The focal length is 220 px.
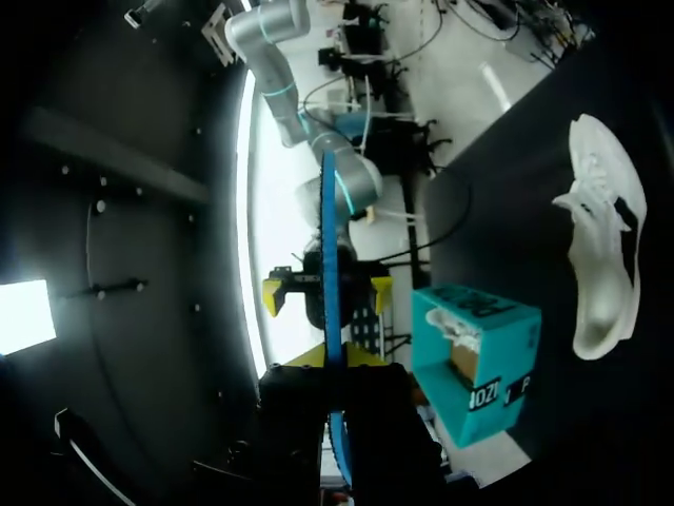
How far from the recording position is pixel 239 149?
8.932 feet

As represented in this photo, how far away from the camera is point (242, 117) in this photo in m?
2.700

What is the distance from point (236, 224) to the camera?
2.734 metres

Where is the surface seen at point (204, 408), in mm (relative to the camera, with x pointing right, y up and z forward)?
(-1938, -2157, 2242)

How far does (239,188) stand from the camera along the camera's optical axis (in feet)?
9.051

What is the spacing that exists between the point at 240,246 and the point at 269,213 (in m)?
0.713

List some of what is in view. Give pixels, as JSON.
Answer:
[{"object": "insole", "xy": [328, 285]}]

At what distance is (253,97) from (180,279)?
134.08 inches

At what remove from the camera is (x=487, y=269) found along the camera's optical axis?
1.548 feet

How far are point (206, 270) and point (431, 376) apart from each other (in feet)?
10.648

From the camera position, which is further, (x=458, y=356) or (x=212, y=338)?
(x=212, y=338)

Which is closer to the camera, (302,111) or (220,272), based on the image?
(302,111)

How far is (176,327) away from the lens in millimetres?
2183

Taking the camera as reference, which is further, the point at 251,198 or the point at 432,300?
the point at 251,198

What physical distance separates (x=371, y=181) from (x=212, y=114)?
404.5cm

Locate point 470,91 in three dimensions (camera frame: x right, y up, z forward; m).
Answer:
(1.038, 1.330, 1.144)

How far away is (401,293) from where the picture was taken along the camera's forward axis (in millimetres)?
3139

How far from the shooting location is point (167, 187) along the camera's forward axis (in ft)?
6.029
